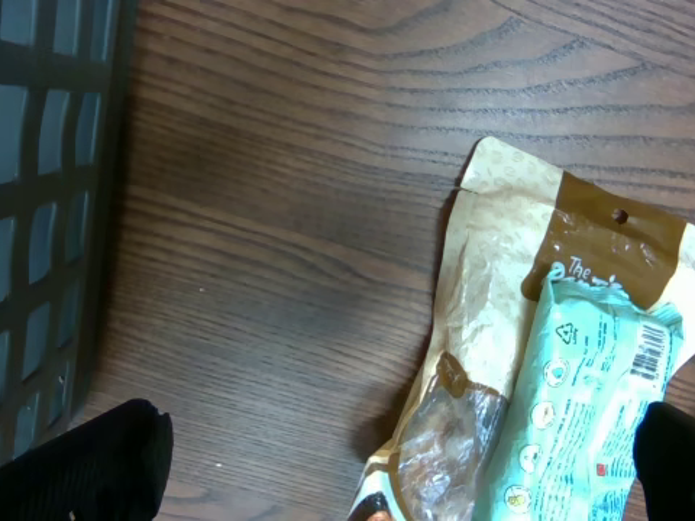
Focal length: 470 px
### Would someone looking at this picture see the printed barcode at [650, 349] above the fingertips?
Yes.

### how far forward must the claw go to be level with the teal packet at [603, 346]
Roughly 98 mm.

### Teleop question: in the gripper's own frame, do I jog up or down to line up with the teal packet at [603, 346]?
Down.

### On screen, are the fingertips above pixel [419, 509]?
Yes.

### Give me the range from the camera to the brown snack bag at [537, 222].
Roughly 215 mm.

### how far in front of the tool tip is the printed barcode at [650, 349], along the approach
Roughly 104 mm.

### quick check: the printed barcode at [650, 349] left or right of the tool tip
Right.

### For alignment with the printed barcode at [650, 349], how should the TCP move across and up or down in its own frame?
121 mm right / 58 mm down.

